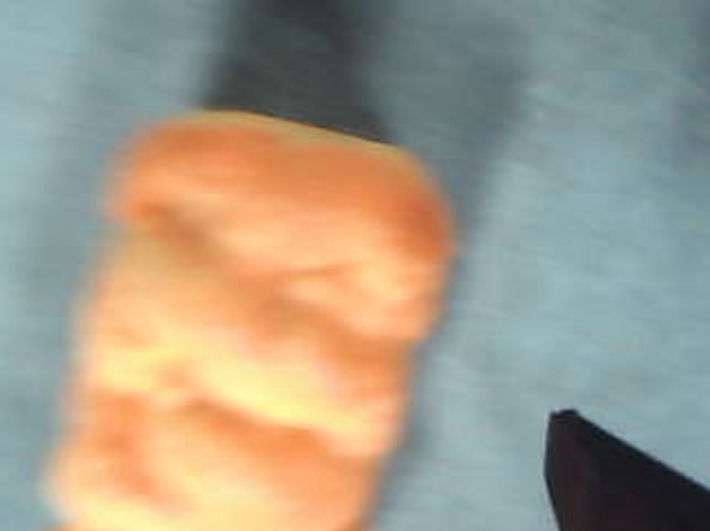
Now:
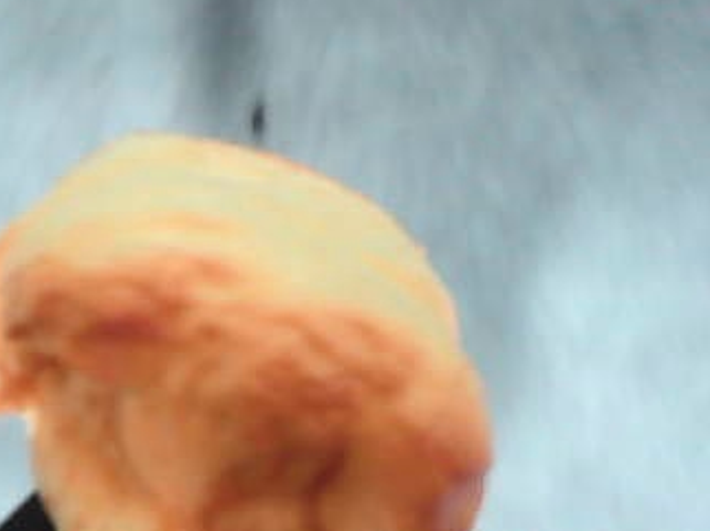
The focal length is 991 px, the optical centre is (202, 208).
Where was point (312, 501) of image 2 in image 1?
moved
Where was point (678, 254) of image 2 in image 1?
[616, 315]
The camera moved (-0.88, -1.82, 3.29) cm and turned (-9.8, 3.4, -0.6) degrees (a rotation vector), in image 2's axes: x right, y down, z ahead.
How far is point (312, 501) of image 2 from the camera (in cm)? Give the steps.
Same point in image 1: it moved, so can't triangulate
Depth ≈ 8.1 cm
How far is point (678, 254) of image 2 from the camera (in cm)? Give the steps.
Same point in image 1: (616, 315)
Lens distortion: small
With the camera's turn undone = (616, 315) rotated by (9.8, -3.4, 0.6) degrees = (547, 148)
Shift in x = 547 − 678 = -131 px
Pixels from centre = 547 − 202 = 345 px
Depth = (focal length × move right − pixels from centre × move ahead) / shift = (991 × (-0.88) − 345 × 3.29) / (-131) = (-872.08 − 1135.05) / (-131) = -2007.13 / (-131) = 15.3 cm
